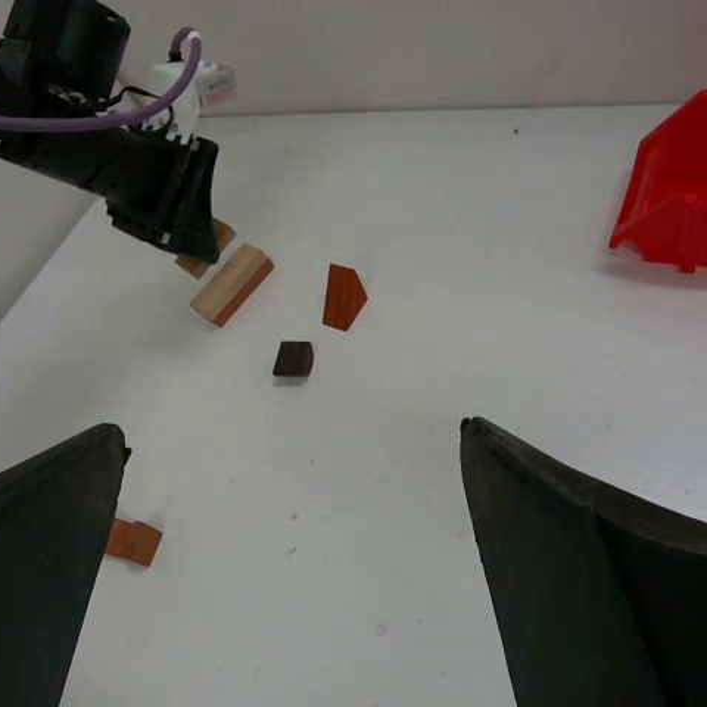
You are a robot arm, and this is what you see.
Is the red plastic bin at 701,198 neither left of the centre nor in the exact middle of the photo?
yes
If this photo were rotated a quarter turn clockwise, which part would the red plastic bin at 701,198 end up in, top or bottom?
bottom
